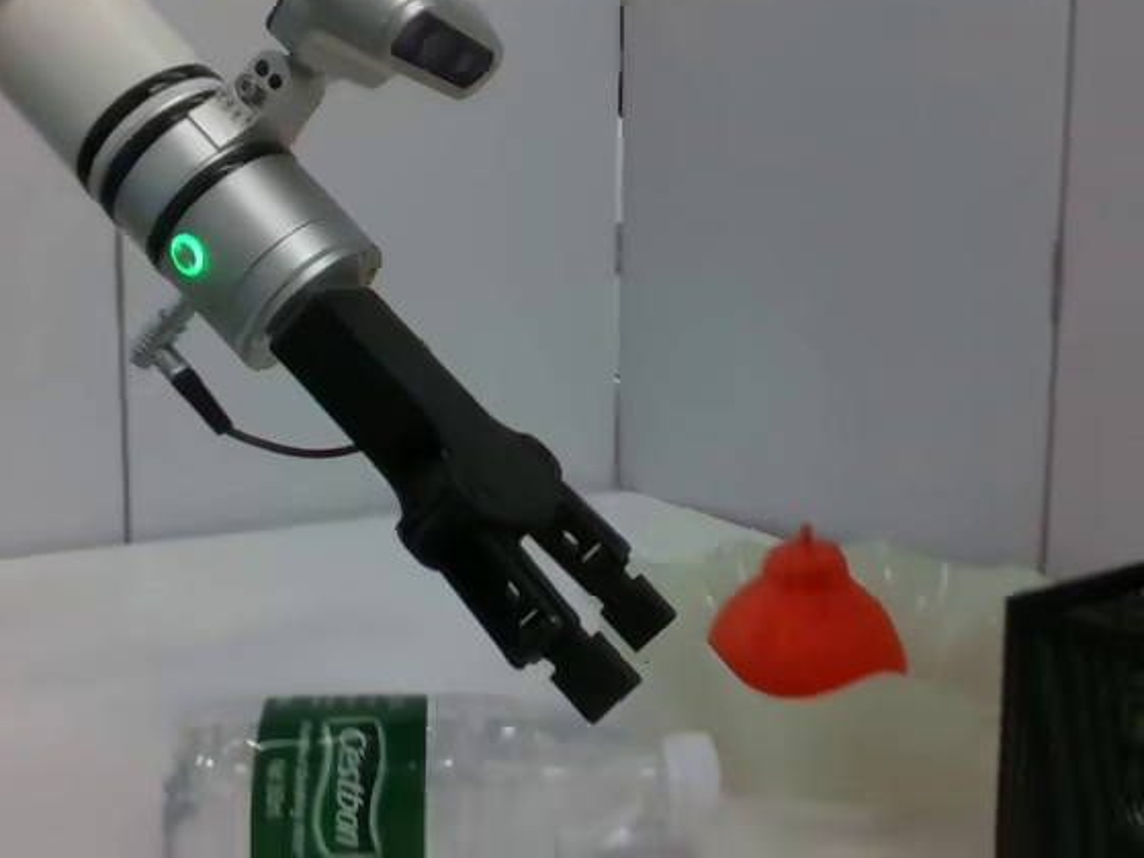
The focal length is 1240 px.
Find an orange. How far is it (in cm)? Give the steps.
Position in the image: (809, 623)
Endpoints: (741, 681), (865, 590)
Span in the image = √((865 − 741)² + (681 − 590)²) = 154 px
Actual span ≈ 6.8 cm
Distance from the camera = focal length × actual span ÷ span in the image = 1240 × 6.8 ÷ 154 = 54.8 cm
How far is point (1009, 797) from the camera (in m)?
0.353
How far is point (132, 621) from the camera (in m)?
0.698
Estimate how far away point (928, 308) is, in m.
0.780
